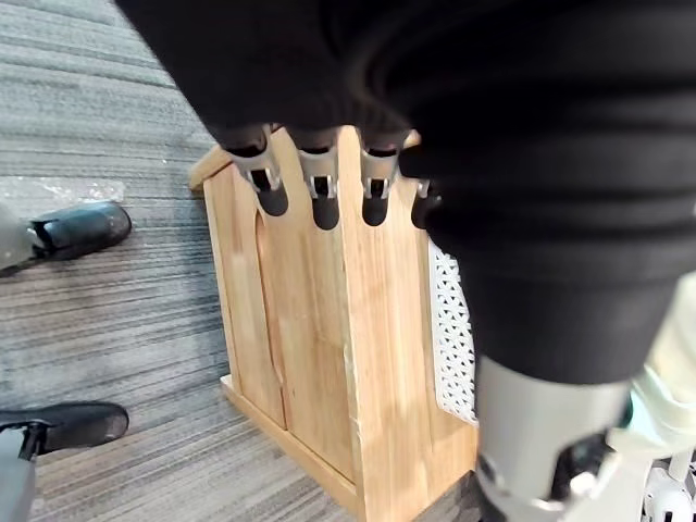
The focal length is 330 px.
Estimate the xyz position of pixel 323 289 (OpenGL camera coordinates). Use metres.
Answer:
(-0.030, -0.016, -0.296)

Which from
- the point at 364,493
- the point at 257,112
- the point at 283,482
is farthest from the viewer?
the point at 283,482

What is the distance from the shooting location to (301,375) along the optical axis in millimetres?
358

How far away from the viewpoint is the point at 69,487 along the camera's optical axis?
49.8 centimetres

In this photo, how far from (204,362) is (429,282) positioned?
48.3 cm

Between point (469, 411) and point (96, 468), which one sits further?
point (96, 468)

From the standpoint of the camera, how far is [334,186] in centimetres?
15.5

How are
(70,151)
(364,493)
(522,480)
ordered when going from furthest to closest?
(70,151) > (364,493) > (522,480)

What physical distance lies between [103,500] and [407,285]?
2.036 ft

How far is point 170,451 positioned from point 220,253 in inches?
14.49

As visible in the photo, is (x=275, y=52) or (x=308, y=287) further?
(x=308, y=287)

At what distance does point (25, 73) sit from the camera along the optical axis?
0.447m

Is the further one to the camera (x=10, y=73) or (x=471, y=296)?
(x=10, y=73)

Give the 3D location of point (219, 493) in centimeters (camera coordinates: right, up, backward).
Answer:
(-26.5, -42.5, -63.2)

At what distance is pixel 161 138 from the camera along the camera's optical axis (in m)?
0.547

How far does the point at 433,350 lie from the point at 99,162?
0.558 meters

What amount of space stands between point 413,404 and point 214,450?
1.643 feet

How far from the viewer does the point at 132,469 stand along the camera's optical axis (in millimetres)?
547

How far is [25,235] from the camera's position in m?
0.446

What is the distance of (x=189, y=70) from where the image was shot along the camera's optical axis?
6.8 cm

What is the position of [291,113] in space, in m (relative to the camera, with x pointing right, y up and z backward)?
(-0.017, 0.041, -0.085)

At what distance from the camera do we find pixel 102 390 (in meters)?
0.519

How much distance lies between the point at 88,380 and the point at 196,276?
0.219 m
